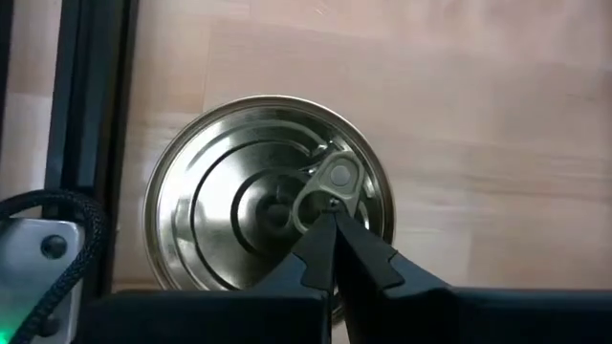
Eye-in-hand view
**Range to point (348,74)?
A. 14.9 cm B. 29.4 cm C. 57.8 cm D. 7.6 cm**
A

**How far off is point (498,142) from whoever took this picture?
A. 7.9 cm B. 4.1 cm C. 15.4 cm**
C

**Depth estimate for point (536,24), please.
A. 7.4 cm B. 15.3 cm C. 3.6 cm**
B

